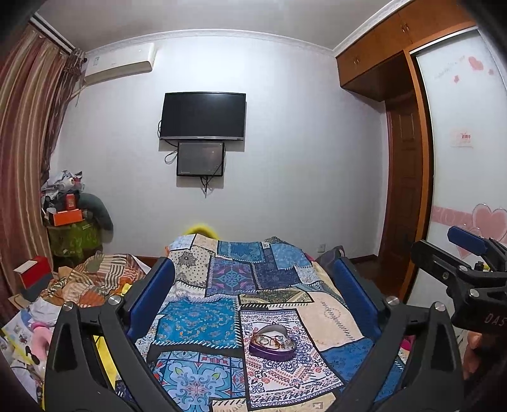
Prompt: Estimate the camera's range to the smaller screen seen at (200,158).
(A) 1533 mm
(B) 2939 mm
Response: (A) 1533 mm

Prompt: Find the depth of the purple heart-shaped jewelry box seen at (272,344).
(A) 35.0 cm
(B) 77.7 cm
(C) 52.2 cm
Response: (A) 35.0 cm

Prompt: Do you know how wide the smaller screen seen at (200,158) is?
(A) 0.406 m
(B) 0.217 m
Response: (A) 0.406 m

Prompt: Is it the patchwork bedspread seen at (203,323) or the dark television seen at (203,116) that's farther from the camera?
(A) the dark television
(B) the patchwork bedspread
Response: (A) the dark television

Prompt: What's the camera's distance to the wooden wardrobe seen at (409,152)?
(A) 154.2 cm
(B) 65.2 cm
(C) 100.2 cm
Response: (A) 154.2 cm

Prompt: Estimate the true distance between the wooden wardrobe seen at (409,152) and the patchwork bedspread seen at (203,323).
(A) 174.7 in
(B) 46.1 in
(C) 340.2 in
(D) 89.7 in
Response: (D) 89.7 in

